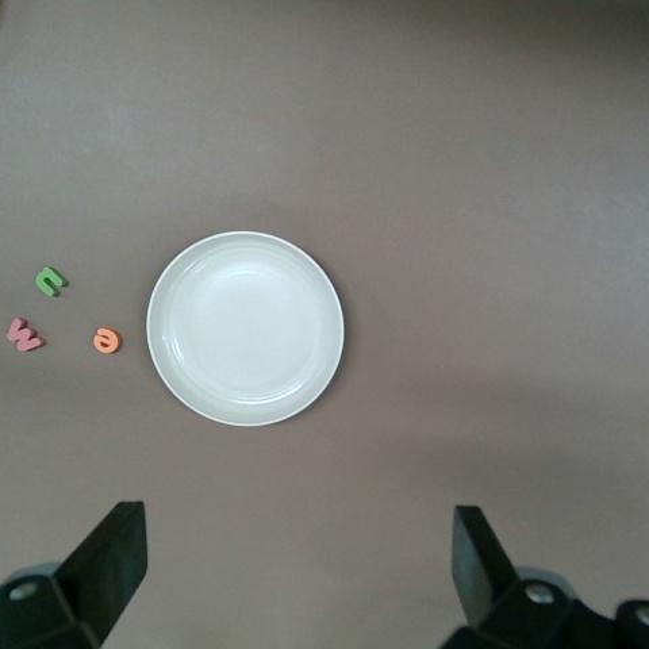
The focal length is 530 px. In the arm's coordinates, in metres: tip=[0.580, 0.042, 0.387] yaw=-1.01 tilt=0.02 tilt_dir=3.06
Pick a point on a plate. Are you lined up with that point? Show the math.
Plate: at (244, 318)
Spot straight below the gripper: (328, 337)
Gap right in the picture ≈ -0.087 m
Gap up in the picture ≈ 0.019 m
Picture right, in the arm's axes = (cos(yaw), sin(yaw)) = (cos(-1.01), sin(-1.01)) = (0.532, -0.847)
Picture up, in the arm's axes = (-sin(yaw), cos(yaw)) = (0.847, 0.532)
Move = gap right × picture right + gap up × picture up = -0.087 × (0.532, -0.847) + 0.019 × (0.847, 0.532) = (-0.030, 0.084) m
Goal = tip + move = (0.580, 0.042) + (-0.030, 0.084) = (0.550, 0.126) m
Distance to move = √((-0.030)² + 0.084²) = 0.089 m
Lined up (within 0.02 m)? 0.089 ≥ 0.02, so no
